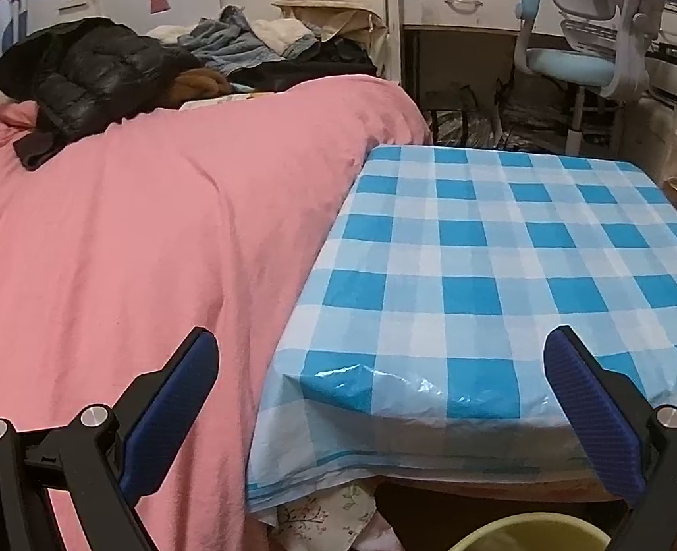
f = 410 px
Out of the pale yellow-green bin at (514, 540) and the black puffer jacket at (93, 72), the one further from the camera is the black puffer jacket.
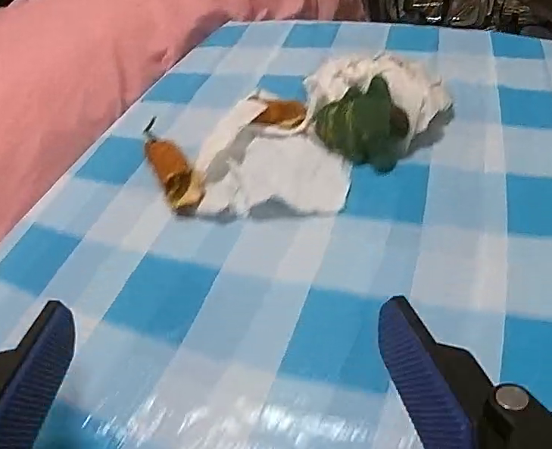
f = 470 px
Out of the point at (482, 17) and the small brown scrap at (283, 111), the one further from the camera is the point at (482, 17).
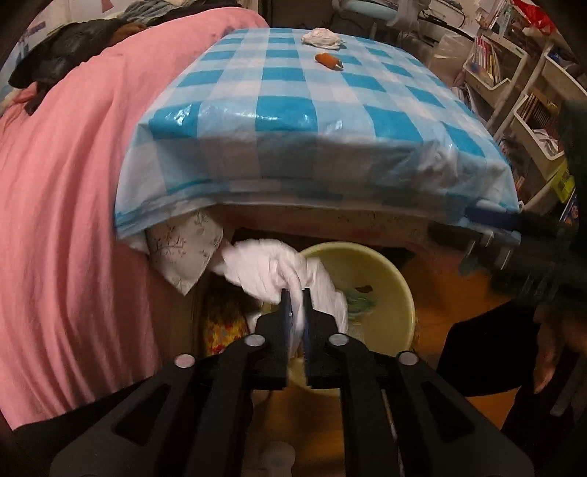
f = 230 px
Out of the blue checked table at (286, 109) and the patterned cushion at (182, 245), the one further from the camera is the patterned cushion.
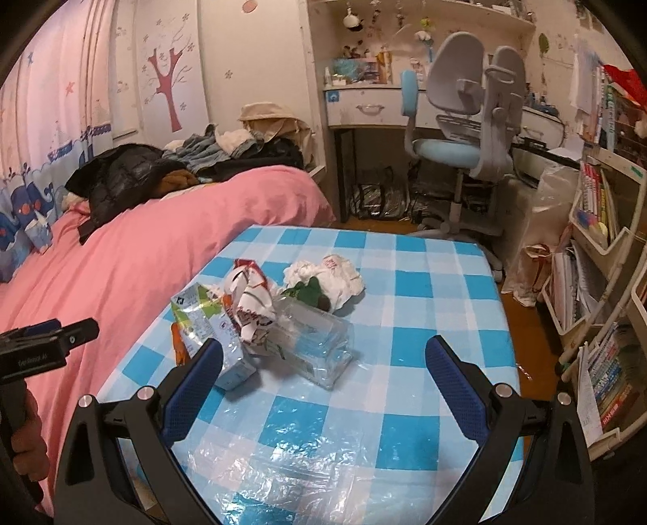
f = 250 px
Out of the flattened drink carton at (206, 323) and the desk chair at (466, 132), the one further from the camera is the desk chair.
